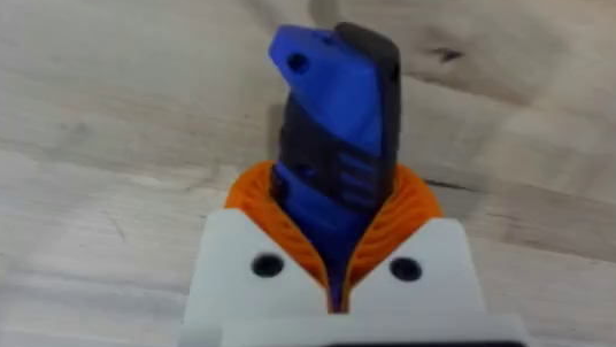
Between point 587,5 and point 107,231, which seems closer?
point 587,5

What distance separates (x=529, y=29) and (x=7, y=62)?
0.748 feet

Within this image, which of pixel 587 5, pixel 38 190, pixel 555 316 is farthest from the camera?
pixel 555 316

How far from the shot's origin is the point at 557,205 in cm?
23.3

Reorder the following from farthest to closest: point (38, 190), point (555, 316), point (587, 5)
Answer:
point (555, 316)
point (38, 190)
point (587, 5)

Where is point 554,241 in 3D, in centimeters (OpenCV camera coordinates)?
(14.7, 4.1, 24.7)

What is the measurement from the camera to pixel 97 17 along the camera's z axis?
0.575ft

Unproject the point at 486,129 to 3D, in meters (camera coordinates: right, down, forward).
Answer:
(0.089, -0.022, 0.206)

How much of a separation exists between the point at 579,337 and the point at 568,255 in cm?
8.3

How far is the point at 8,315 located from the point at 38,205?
9.2cm

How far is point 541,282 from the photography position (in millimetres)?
265

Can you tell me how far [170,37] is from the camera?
18.0 cm

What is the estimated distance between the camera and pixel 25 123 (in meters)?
0.202

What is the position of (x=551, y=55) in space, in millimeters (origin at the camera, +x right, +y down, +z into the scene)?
(111, -54, 185)

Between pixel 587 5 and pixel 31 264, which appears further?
pixel 31 264

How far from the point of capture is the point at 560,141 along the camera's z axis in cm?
21.1

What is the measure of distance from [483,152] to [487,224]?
1.95 inches

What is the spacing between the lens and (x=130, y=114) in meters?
0.200

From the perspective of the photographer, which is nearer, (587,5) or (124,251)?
(587,5)

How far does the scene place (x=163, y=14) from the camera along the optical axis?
17.4 cm

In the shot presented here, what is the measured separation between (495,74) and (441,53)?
0.029 meters

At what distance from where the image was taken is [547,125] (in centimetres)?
20.5

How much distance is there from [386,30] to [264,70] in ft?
0.185
